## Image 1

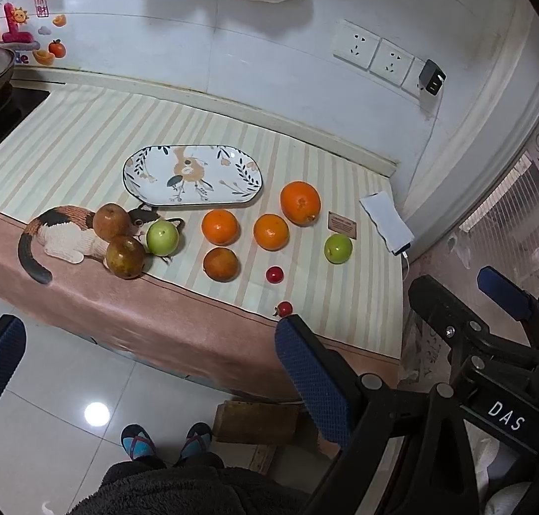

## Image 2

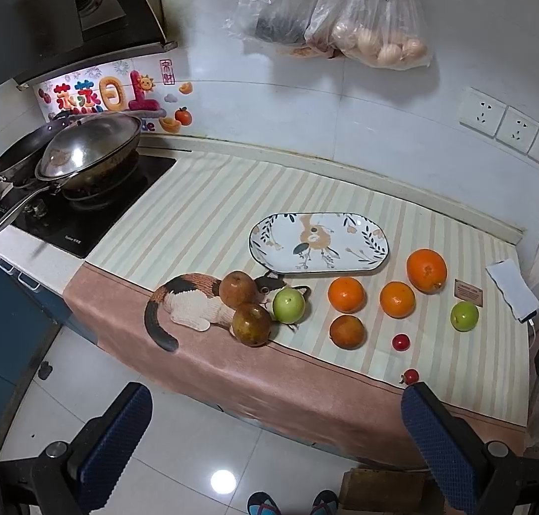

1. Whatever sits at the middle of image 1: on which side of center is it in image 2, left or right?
right
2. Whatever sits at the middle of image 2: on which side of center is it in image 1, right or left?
left
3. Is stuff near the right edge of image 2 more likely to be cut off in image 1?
no
